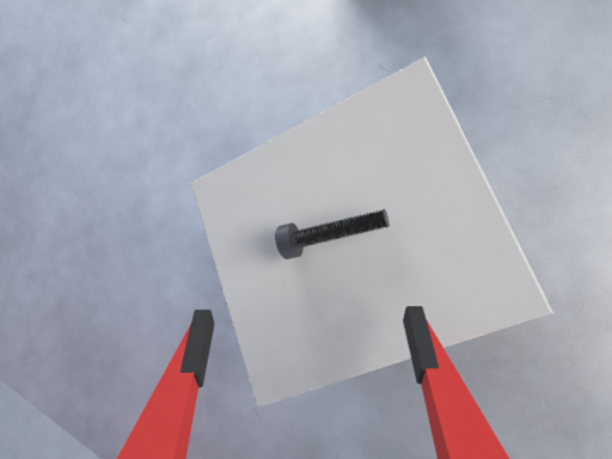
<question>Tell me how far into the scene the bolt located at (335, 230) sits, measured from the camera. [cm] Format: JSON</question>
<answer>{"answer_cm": 16.9}</answer>
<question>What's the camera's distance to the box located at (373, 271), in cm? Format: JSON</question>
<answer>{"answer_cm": 17.1}</answer>
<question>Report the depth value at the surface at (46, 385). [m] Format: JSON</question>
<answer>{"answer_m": 0.349}</answer>
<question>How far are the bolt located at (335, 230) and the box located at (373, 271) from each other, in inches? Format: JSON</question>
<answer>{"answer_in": 0.9}</answer>
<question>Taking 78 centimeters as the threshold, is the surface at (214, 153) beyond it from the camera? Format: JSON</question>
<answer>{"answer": false}</answer>
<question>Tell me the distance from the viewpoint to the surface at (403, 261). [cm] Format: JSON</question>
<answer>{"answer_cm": 16.7}</answer>
